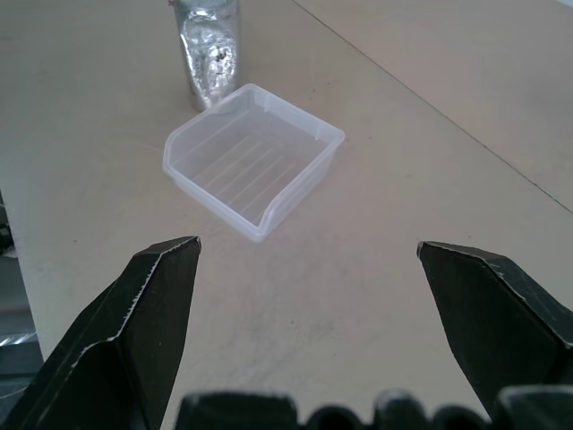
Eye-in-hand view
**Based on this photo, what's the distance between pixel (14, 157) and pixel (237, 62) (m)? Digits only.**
0.206

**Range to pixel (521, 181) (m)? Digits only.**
0.327

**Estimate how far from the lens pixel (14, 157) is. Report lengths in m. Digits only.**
0.289

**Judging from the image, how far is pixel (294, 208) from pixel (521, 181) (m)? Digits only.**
0.220

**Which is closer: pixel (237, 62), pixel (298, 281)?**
pixel (298, 281)

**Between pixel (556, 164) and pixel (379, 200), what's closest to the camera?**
pixel (379, 200)

